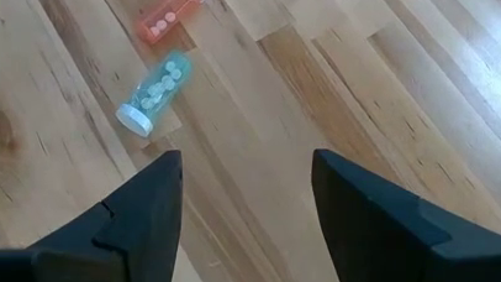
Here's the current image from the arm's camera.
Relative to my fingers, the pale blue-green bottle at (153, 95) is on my left.
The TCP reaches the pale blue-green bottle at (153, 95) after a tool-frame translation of 5.4 cm to the left, 4.0 cm down and 16.3 cm forward.
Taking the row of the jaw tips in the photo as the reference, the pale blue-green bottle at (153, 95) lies above it.
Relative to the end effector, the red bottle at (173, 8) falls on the left.
